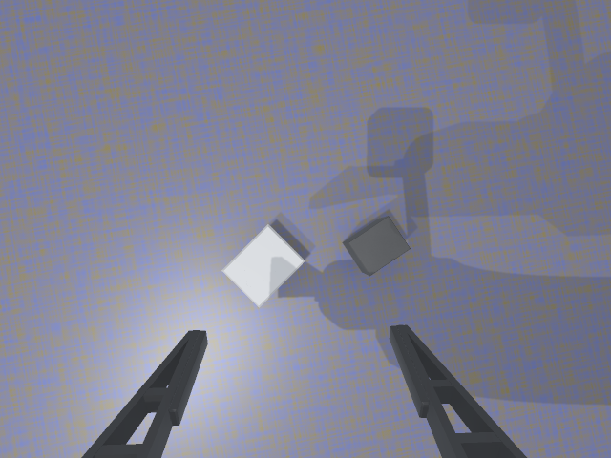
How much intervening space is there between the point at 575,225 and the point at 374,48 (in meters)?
0.202

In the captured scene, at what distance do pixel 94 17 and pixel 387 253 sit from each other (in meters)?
0.273

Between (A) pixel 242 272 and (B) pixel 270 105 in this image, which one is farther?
(B) pixel 270 105

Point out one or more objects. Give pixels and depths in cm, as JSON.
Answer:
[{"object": "block", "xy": [263, 265], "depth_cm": 22.5}]

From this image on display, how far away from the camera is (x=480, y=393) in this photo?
24.5 centimetres

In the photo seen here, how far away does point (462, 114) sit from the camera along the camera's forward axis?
0.252m

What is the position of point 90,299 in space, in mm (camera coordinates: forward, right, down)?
(240, -155, 50)

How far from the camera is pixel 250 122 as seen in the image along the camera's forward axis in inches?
9.75

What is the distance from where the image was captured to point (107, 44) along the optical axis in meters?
0.247

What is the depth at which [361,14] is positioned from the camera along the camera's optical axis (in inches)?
9.97

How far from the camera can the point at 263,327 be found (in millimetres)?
242

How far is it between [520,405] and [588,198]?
163 millimetres

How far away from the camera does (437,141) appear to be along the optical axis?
0.251 metres

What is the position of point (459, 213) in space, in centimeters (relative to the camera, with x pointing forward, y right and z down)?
(24.9, 11.5, -1.2)

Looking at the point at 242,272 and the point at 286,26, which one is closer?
the point at 242,272

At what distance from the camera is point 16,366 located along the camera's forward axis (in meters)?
0.236

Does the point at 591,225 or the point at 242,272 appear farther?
the point at 591,225

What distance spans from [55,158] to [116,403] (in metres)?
0.182
